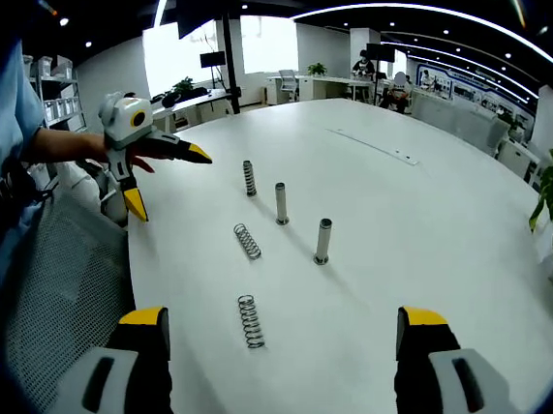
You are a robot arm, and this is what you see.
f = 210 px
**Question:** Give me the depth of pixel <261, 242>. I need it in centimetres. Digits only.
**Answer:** 24.9

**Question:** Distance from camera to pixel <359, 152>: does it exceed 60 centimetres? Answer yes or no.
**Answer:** No.

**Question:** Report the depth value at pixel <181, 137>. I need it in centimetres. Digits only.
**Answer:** 66.0

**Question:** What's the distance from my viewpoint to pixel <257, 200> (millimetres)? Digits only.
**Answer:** 318

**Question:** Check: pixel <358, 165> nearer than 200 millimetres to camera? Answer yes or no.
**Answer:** No.

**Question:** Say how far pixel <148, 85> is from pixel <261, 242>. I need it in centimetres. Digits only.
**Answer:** 461.5

